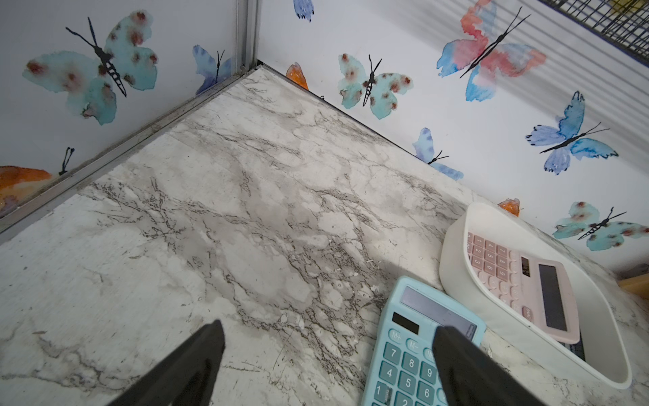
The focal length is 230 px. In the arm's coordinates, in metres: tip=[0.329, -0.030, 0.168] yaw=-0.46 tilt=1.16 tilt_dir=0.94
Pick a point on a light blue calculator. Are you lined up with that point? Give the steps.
Light blue calculator: pixel (407, 365)
Spot straight below the gripper: (268, 369)
Gap right in the picture ≈ 0.139 m
Gap up in the picture ≈ 0.004 m
Picture right, in the arm's axes = (cos(yaw), sin(yaw)) = (cos(-0.46), sin(-0.46)) = (0.896, -0.444)
Picture up, in the arm's axes = (-sin(yaw), cos(yaw)) = (0.444, 0.896)
Move = gap right · picture right + gap up · picture up = 0.139 · (0.896, -0.444) + 0.004 · (0.444, 0.896) = (0.126, -0.058) m
New position = tip + move = (0.329, -0.030) + (0.126, -0.058) = (0.455, -0.088) m
Length of the move = √(0.126² + (-0.058)²) = 0.139 m
Lined up (within 0.02 m)? 0.139 ≥ 0.02, so no
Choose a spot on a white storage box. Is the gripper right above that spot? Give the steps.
White storage box: pixel (456, 274)
Spot straight below the gripper: (268, 369)
Gap right in the picture ≈ 0.218 m
Gap up in the picture ≈ 0.096 m
Picture right, in the arm's axes = (cos(yaw), sin(yaw)) = (cos(-0.46), sin(-0.46)) = (0.896, -0.444)
Picture up, in the arm's axes = (-sin(yaw), cos(yaw)) = (0.444, 0.896)
Move = gap right · picture right + gap up · picture up = 0.218 · (0.896, -0.444) + 0.096 · (0.444, 0.896) = (0.238, -0.011) m
New position = tip + move = (0.329, -0.030) + (0.238, -0.011) = (0.567, -0.041) m
Length of the move = √(0.238² + (-0.011)²) = 0.238 m
Lined up (within 0.02 m)? 0.238 ≥ 0.02, so no
